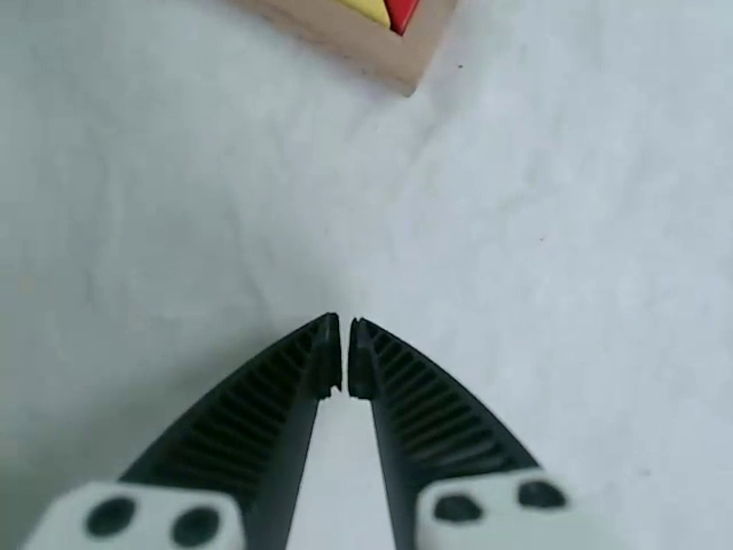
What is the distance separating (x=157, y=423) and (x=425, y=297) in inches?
3.40

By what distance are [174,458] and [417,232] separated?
9.8cm

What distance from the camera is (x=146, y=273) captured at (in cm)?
14.8

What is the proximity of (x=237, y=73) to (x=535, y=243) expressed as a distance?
0.106 metres

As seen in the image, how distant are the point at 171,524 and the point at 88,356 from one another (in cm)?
8.9

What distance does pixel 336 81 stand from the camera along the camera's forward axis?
0.157 meters

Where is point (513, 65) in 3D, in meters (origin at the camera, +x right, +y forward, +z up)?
(0.044, 0.168, 0.068)

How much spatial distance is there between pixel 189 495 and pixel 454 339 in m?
0.102

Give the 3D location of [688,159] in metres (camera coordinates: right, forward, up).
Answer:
(0.107, 0.179, 0.040)

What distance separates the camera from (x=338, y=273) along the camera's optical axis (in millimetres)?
158

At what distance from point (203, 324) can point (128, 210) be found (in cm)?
3.8

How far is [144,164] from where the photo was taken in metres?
0.148

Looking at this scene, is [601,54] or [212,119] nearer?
[212,119]

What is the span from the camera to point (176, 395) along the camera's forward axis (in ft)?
0.488

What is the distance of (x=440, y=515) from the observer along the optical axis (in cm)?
7.8

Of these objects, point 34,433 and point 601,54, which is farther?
point 601,54

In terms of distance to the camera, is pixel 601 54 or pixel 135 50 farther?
pixel 601 54

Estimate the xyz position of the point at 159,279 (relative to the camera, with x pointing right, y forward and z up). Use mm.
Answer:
(-63, 148, -1)

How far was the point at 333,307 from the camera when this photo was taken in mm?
157

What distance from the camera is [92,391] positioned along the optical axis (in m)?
0.144

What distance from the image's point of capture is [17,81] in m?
0.142
